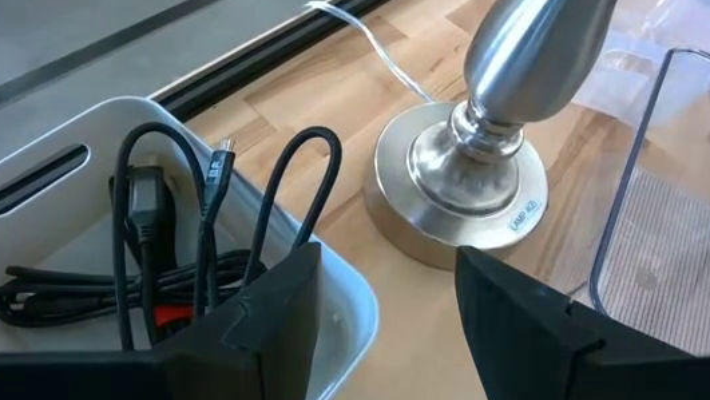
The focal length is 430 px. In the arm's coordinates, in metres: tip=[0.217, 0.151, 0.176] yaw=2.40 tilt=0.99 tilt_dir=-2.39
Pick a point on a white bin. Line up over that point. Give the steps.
White bin: at (39, 197)
Where the gripper would land: (348, 361)
Error right in the image ≈ -0.172 m
Error up in the image ≈ 0.087 m
Image right, in the arm's axes = (cos(yaw), sin(yaw)) = (cos(2.40), sin(2.40)) = (-0.737, 0.675)
Image up, in the arm's axes = (-sin(yaw), cos(yaw)) = (-0.675, -0.737)
Move = error right * image right + error up * image up = -0.172 * (-0.737, 0.675) + 0.087 * (-0.675, -0.737) = (0.068, -0.180) m
Target = tip + move = (0.217, 0.151) + (0.068, -0.180) = (0.285, -0.029) m
Length of the move = sqrt(0.068^2 + (-0.180)^2) = 0.192 m
Lined up already (within 0.02 m)? 0.192 >= 0.02, so no
